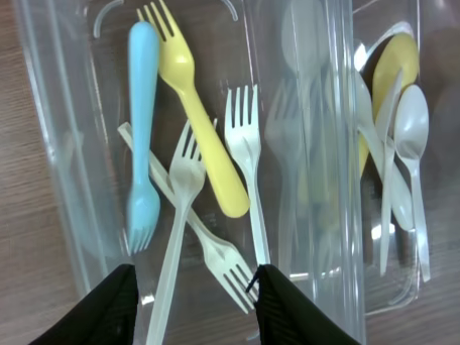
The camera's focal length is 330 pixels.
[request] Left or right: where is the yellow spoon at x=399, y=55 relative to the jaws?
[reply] Right.
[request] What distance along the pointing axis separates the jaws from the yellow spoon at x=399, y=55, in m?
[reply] 0.178 m.
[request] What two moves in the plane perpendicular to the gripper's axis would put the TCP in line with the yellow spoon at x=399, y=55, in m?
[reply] Right by 0.147 m, then up by 0.038 m.
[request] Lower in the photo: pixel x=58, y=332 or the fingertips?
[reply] Pixel x=58, y=332.
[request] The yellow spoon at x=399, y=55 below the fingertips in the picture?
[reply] No.
